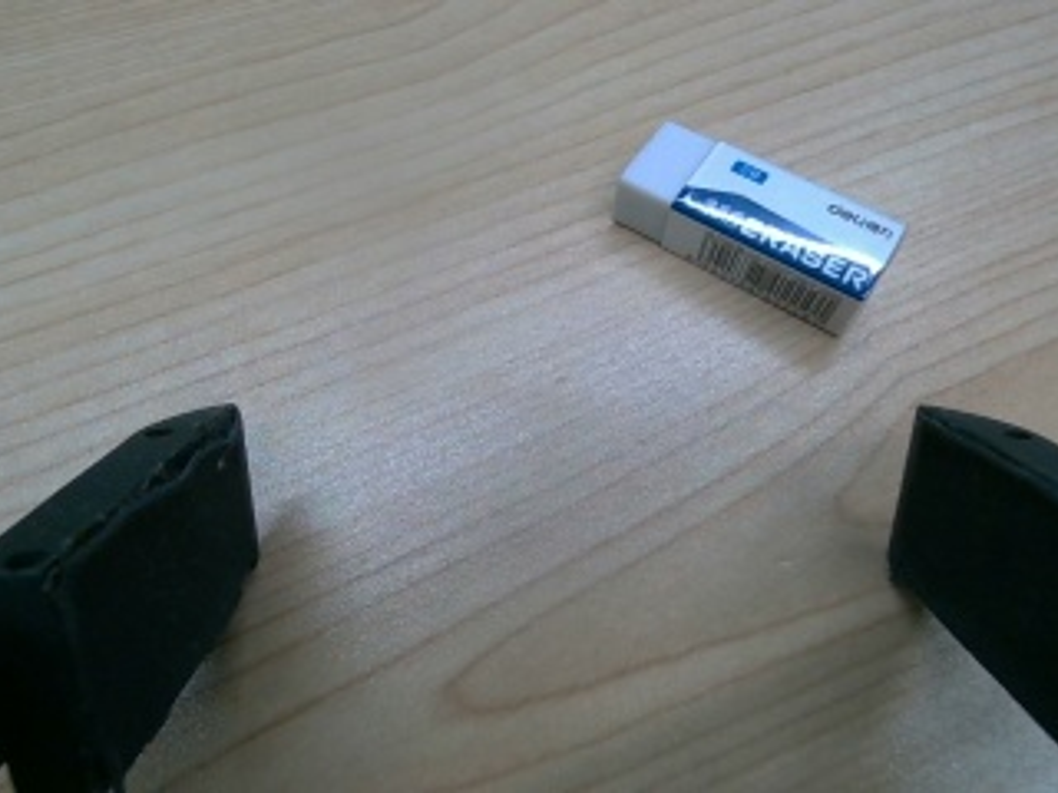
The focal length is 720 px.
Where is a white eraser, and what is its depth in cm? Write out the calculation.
Location: (768, 229)
Edge pixels: (634, 162), (873, 282)
Apparent span = sqrt((873 - 634)^2 + (282 - 162)^2) = 267 px
True span: about 4.2 cm
Distance = focal length * true span / apparent span = 720 * 4.2 / 267 = 11.3 cm
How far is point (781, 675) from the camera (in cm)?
9.2
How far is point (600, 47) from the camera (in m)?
0.148
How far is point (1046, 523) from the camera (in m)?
0.065
